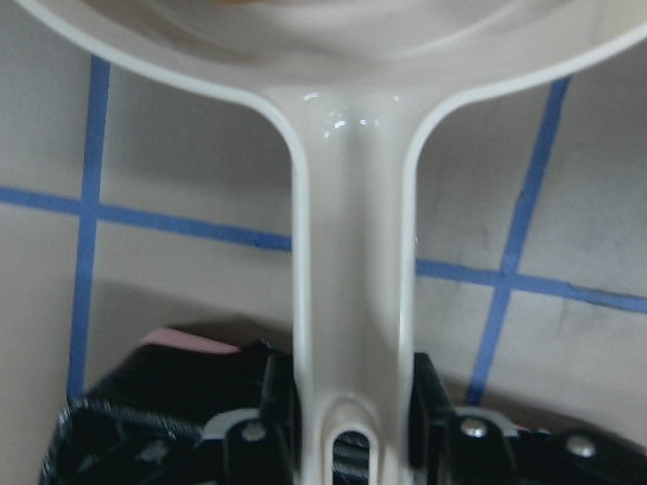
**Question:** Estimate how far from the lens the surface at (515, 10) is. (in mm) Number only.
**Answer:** 182

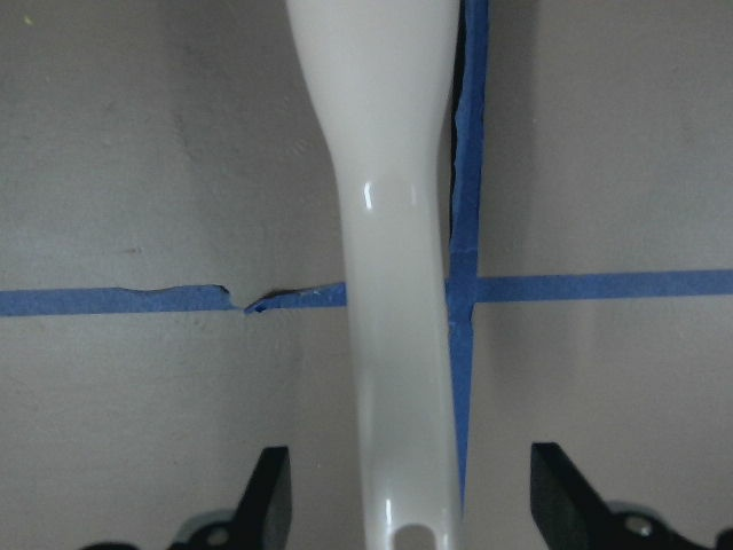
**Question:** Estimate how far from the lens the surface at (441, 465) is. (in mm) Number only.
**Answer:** 117

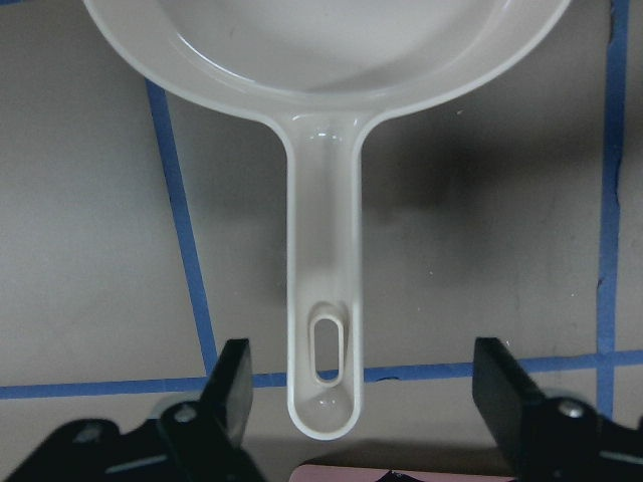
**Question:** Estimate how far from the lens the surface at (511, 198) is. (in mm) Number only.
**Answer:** 255

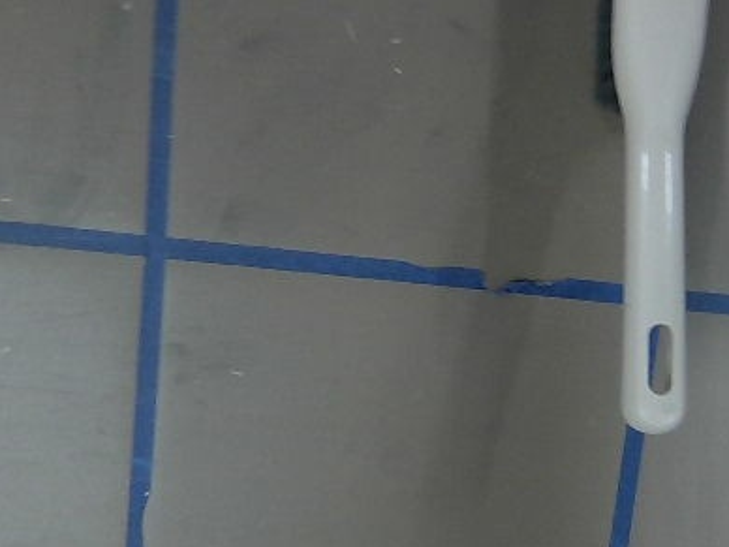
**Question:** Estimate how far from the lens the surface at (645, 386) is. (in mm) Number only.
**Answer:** 330

